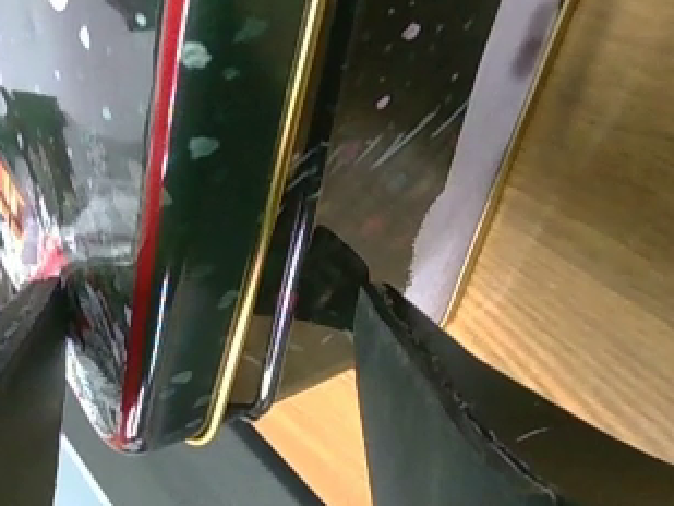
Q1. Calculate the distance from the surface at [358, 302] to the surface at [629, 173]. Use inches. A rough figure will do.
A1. 2

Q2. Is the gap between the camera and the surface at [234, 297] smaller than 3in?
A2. No.

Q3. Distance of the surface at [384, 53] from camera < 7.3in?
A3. Yes.

